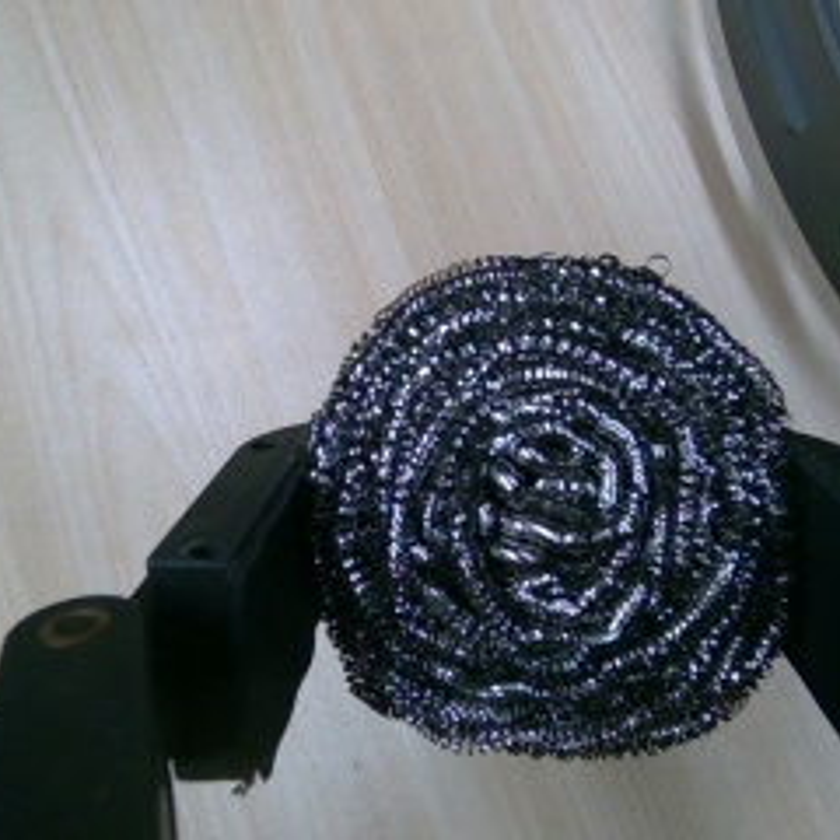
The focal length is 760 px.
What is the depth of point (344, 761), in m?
0.175
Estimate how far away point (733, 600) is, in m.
0.078
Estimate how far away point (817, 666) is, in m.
0.081
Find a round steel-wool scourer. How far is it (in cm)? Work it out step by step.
Location: (551, 432)
Edges: (549, 260), (549, 754)
Size in pixels = 754 − 260 = 494 px
Actual size ≈ 5.2 cm
Distance = focal length × actual size ÷ size in pixels = 760 × 5.2 ÷ 494 = 8.0 cm
